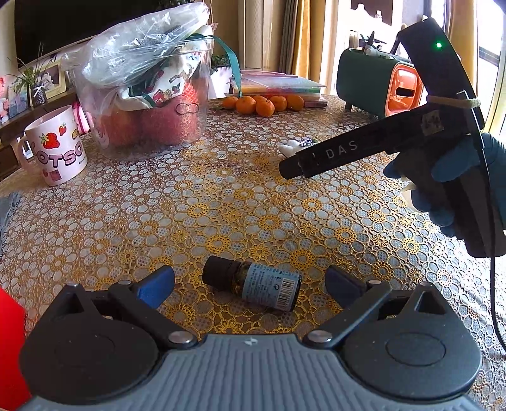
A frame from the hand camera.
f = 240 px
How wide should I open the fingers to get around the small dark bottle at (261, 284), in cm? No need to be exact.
2 centimetres
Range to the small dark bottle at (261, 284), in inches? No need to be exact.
5 inches
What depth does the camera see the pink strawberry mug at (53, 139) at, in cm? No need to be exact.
21 centimetres
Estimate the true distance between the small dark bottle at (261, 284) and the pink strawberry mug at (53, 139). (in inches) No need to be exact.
12 inches
